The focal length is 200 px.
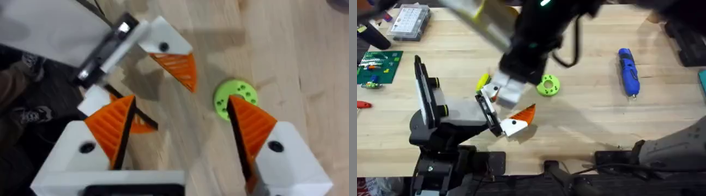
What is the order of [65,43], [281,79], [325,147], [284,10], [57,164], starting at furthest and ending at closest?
[325,147]
[281,79]
[284,10]
[65,43]
[57,164]

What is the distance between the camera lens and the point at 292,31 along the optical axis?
1.240 ft

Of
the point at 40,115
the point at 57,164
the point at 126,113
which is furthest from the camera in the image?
the point at 40,115

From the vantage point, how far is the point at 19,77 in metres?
1.117

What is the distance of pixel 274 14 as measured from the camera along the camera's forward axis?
371mm

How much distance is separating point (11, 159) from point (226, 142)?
1591 millimetres

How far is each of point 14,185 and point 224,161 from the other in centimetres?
155.8

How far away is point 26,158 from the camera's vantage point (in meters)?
1.461

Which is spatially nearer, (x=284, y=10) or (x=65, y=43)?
(x=65, y=43)

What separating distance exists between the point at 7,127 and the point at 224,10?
1.370 meters

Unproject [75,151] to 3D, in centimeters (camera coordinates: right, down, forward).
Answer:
(-5.7, 3.1, 11.1)

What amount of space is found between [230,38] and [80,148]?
34.3cm

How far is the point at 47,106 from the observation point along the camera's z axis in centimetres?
134.5

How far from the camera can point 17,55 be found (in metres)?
1.197

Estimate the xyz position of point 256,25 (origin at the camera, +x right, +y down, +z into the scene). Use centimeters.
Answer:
(15.0, -13.2, 37.7)

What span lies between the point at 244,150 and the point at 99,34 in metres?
0.169

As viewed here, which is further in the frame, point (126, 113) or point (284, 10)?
point (284, 10)

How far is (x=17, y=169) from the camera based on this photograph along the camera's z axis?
1390 millimetres

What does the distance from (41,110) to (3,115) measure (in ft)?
0.628

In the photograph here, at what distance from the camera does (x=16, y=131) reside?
1.216 metres

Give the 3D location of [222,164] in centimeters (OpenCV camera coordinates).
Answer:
(10.5, 16.2, 46.4)

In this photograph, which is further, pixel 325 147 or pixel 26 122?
pixel 26 122

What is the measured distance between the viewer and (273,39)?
383mm
